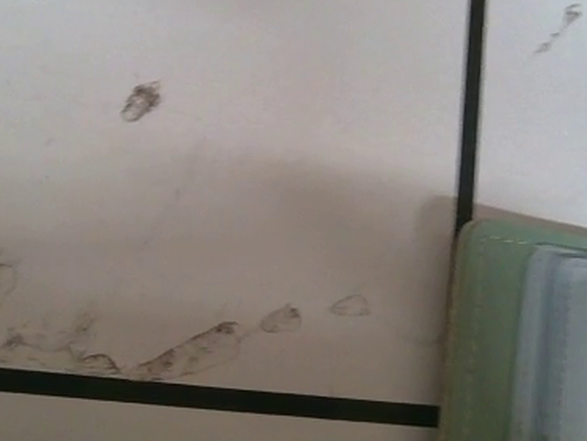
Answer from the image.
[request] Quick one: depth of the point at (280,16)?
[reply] That's 12.1 cm.
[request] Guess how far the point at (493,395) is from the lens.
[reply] Roughly 11.7 cm from the viewpoint.
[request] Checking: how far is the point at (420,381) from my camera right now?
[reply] 11.6 cm or so.
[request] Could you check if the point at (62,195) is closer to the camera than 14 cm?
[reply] yes
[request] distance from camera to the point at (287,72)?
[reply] Looks like 12.0 cm.
